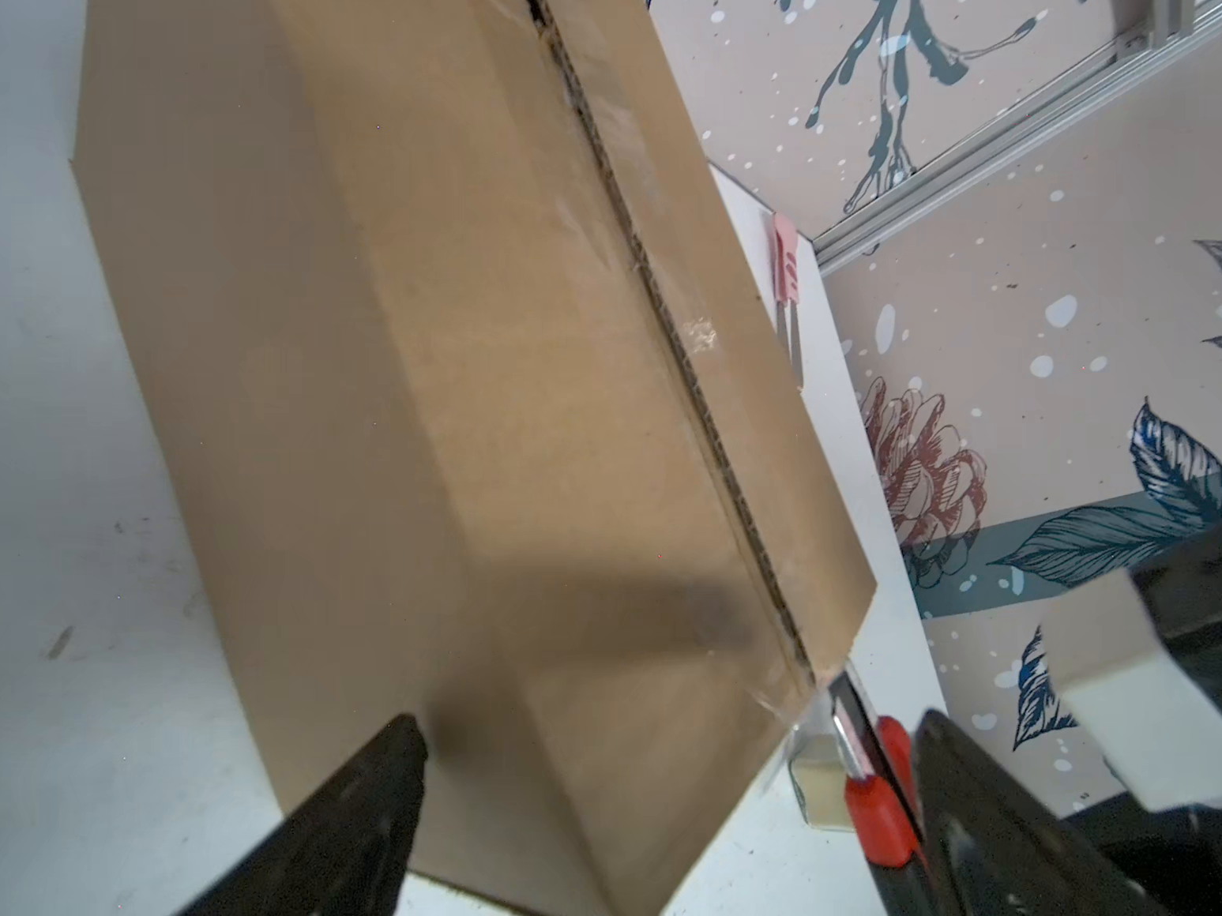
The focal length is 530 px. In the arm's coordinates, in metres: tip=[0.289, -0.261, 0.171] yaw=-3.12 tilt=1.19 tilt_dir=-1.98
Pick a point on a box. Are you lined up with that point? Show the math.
Box: at (513, 503)
Where the gripper would land, going straight down: (660, 738)
Offset right in the picture ≈ -0.035 m
Offset up in the picture ≈ 0.032 m
Picture right, in the arm's axes = (cos(yaw), sin(yaw)) = (cos(-3.12), sin(-3.12)) = (-1.000, -0.022)
Picture up, in the arm's axes = (-sin(yaw), cos(yaw)) = (0.022, -1.000)
Move = offset right · picture right + offset up · picture up = -0.035 · (-1.000, -0.022) + 0.032 · (0.022, -1.000) = (0.036, -0.031) m
Goal = tip + move = (0.289, -0.261) + (0.036, -0.031) = (0.325, -0.292) m
Length of the move = √(0.036² + (-0.031)²) = 0.048 m
Lined up (within 0.02 m)? 0.048 ≥ 0.02, so no
